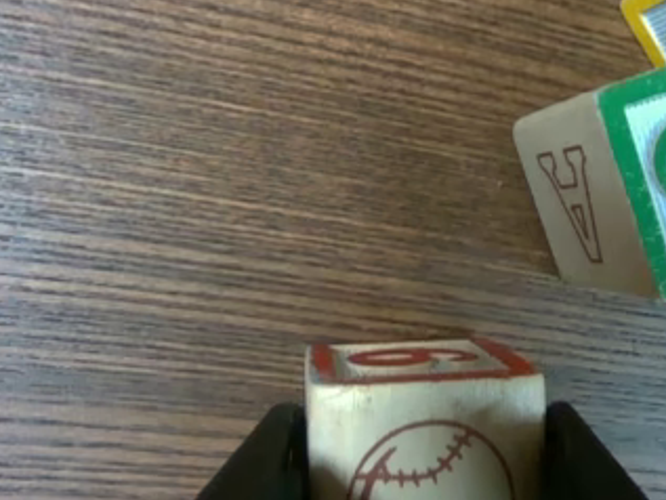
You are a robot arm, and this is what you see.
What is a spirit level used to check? It is used to check whether a surface is perfectly horizontal or vertical.
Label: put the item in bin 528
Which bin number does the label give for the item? Bin 528
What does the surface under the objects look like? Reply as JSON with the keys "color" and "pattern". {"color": "brown", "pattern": "wood grain"}
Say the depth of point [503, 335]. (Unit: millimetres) 113 millimetres
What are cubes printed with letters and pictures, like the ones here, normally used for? They are toys that children stack and use to learn letters.
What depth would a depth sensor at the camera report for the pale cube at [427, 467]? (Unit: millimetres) 82 millimetres
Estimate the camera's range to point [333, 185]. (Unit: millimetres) 110 millimetres
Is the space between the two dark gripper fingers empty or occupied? Occupied
